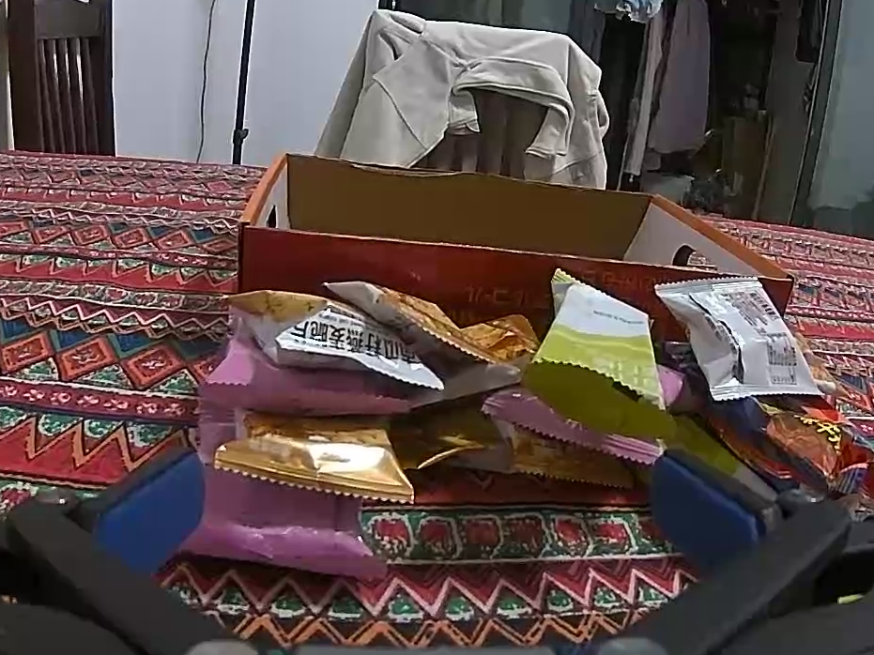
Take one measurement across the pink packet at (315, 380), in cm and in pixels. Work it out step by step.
True span ~ 7.7 cm
Opposite edges: (213, 370), (413, 390)
Span in the image = sqrt((413 - 213)**2 + (390 - 370)**2) = 201 px
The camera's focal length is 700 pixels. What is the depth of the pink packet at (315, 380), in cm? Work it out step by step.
Depth = focal length * true span / span in the image = 700 * 7.7 / 201 = 26.8 cm
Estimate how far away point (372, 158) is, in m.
1.36
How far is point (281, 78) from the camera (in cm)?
198.2
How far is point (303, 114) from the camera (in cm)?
204.2
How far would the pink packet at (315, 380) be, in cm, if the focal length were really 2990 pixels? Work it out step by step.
Depth = focal length * true span / span in the image = 2990 * 7.7 / 201 = 114.5 cm
